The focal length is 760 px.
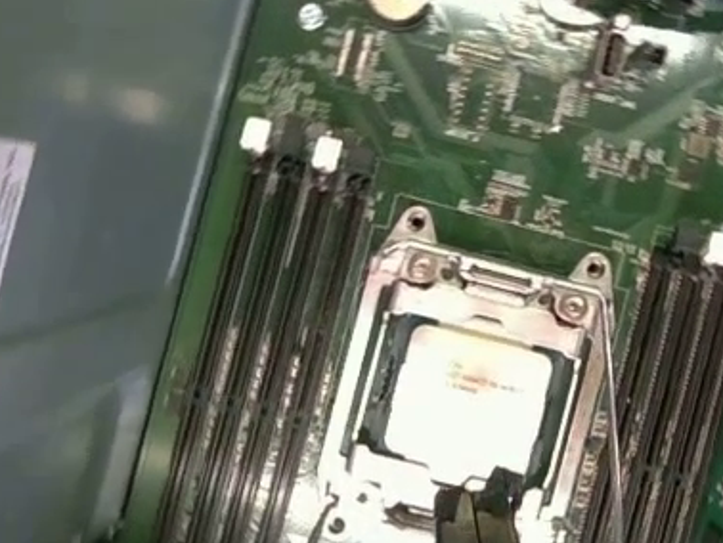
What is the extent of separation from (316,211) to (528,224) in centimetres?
6.4

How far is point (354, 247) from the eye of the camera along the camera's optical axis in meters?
0.230

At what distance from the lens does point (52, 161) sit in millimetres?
138

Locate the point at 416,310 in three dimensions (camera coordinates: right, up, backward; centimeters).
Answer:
(1.6, -1.1, -22.4)

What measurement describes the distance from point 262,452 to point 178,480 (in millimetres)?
27

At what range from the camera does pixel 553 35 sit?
224 millimetres

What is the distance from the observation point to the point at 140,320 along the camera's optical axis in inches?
8.38

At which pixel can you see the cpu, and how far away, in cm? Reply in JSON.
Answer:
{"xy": [460, 389], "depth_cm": 22.4}

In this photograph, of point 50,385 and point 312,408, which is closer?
point 50,385

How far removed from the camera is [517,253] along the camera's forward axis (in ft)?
0.750

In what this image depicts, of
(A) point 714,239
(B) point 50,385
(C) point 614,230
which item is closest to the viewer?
(B) point 50,385

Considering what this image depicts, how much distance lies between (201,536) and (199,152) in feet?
0.377

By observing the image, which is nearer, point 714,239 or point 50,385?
point 50,385

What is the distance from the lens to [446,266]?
225mm

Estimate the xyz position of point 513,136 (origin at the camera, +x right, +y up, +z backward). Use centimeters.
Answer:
(4.6, 4.1, -22.7)

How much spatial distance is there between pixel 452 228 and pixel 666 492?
10.3 cm

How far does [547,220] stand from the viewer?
227 millimetres

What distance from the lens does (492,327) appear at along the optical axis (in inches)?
8.83
